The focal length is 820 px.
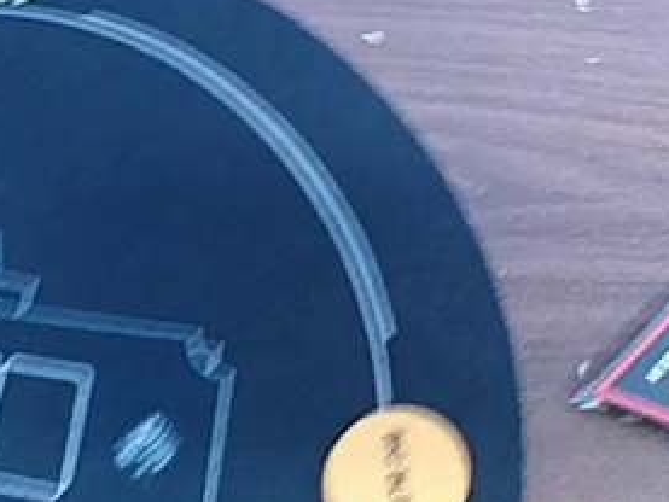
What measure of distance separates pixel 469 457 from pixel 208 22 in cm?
21.8

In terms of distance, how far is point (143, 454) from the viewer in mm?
273

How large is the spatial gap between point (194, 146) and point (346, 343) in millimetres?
103

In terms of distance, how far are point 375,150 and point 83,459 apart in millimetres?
167

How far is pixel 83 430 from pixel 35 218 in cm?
8.9

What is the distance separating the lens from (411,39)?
14.47 inches

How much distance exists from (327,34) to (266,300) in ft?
0.437

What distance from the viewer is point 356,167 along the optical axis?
0.331 m

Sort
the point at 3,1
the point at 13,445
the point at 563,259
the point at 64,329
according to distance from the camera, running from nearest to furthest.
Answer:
the point at 13,445
the point at 64,329
the point at 563,259
the point at 3,1

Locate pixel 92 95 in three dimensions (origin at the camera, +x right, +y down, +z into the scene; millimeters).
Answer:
(-103, -67, 336)

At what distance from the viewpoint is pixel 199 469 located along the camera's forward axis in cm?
27.3

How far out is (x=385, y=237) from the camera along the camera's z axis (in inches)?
12.52

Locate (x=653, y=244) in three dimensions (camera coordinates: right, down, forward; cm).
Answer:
(13.5, -0.1, 33.0)

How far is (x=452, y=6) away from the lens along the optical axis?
380 mm

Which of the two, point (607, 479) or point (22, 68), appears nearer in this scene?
point (607, 479)

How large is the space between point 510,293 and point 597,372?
4.6 centimetres

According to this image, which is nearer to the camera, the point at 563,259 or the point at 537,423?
the point at 537,423

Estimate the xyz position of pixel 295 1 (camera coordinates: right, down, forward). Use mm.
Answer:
(-17, -117, 373)

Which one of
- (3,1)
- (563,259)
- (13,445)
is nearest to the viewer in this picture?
(13,445)

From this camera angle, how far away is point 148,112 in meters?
0.335

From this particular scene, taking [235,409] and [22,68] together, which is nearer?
[235,409]

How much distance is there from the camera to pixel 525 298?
12.39 inches

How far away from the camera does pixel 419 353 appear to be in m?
0.299
